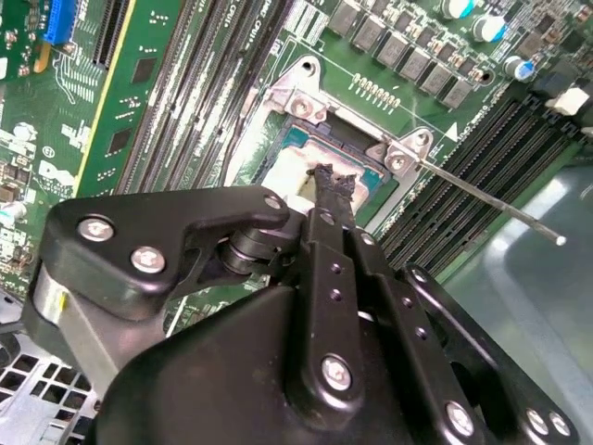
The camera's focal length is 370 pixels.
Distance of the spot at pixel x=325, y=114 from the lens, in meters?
0.148
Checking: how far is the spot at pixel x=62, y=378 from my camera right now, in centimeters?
24.7
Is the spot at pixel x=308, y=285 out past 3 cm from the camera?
yes
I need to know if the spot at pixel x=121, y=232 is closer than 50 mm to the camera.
no
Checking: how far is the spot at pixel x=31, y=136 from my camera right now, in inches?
6.2
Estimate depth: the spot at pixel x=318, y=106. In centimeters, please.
14.4
